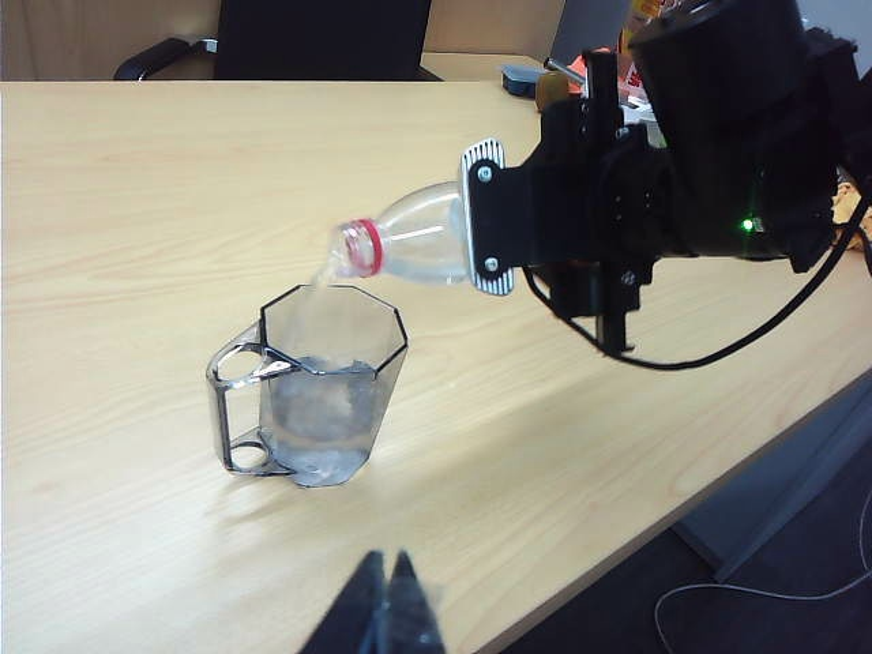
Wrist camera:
Q: How much is the width of the mug near <331, 344>? Measure in cm. Reply in plain English.
A: roughly 9.5 centimetres
Q: What's the length of the vector from the mug near <331, 344> to the bottle near <416, 239>? Measure in cm. Reply in plain English.
A: I'd say 8.6 centimetres.
Q: Can you tell how far the bottle near <416, 239> is from the camera? Measure in cm. Reply in plain English.
A: It's about 34.0 centimetres away.
